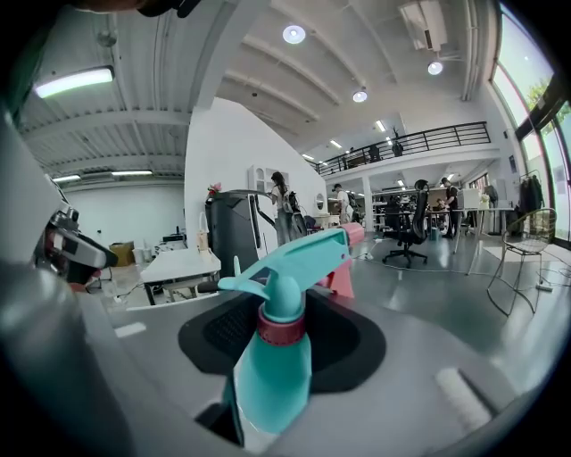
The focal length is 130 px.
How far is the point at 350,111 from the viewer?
14.416 ft

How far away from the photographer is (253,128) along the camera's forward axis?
2.672 meters

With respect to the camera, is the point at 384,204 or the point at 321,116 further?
the point at 321,116

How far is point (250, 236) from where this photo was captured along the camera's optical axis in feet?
4.309

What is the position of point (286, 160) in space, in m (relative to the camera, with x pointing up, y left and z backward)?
(1.617, -0.076, -3.217)

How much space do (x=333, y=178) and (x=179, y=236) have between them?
5.524 metres

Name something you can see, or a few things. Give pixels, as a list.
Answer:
- spray bottle (272, 376)

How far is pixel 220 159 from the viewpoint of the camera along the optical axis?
87.62 inches

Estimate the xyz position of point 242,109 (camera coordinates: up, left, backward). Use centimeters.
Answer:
(261.7, 94.4, -245.5)

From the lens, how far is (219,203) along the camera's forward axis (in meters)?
1.226

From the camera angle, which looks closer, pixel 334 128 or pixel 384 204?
pixel 384 204

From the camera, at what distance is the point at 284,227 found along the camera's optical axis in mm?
2285

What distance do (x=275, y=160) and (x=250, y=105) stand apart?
11.933 ft

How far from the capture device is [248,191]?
1.360m

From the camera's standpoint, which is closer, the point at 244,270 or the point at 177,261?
the point at 177,261

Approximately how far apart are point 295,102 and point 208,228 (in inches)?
234.00

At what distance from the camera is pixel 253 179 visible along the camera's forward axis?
2.584 meters

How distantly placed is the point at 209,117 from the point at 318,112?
5.760m
